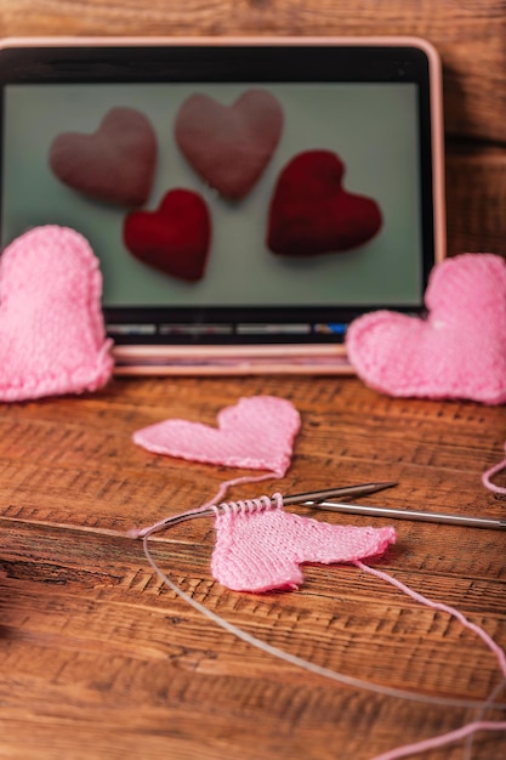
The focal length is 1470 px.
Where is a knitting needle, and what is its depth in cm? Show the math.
Pixel: (285, 500)
Endpoints: (132, 532), (394, 483)
Size in pixels = sqrt((394 - 132)^2 + (532 - 483)^2) = 267 px
Real size ≈ 11.0 cm
Distance = focal length * real size / size in pixels = 1470 * 11.0 / 267 = 60.6 cm
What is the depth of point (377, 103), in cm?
73.8
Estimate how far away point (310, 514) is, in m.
0.608
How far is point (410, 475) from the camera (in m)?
0.643
